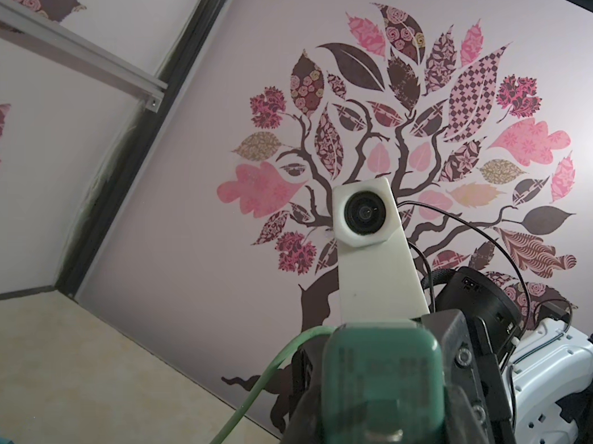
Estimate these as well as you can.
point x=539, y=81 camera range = 64.0cm.
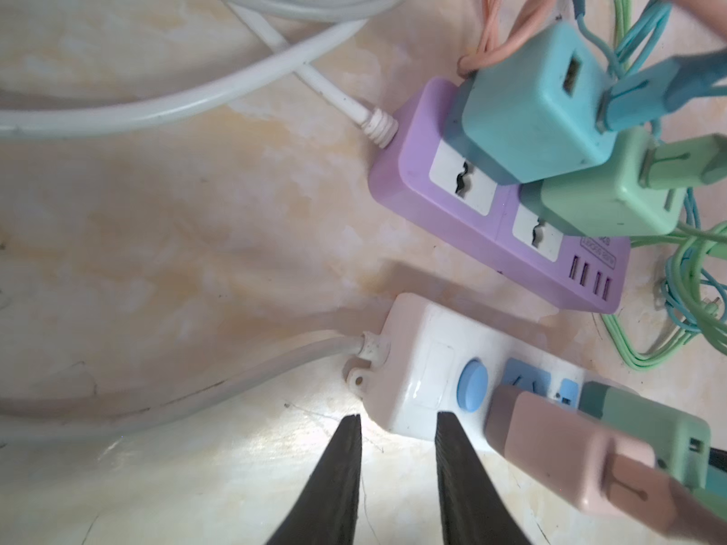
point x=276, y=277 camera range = 13.0cm.
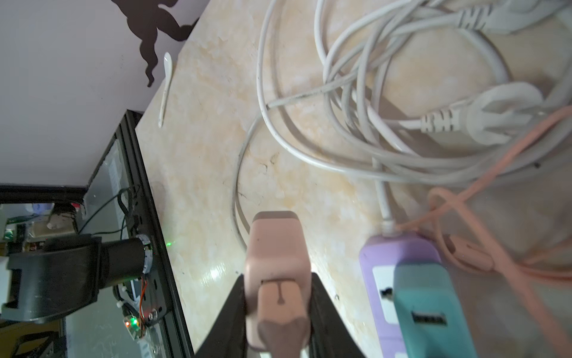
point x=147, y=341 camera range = 32.2cm.
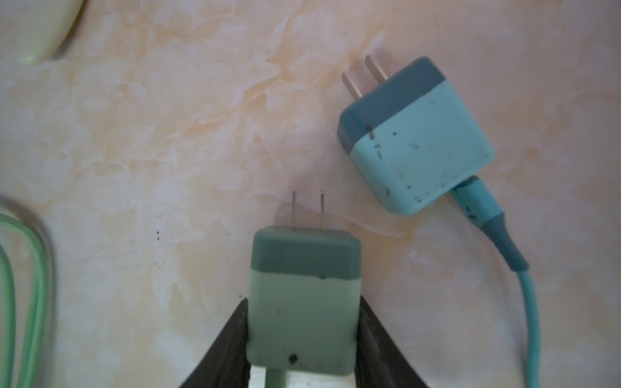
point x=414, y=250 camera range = 9.9cm.
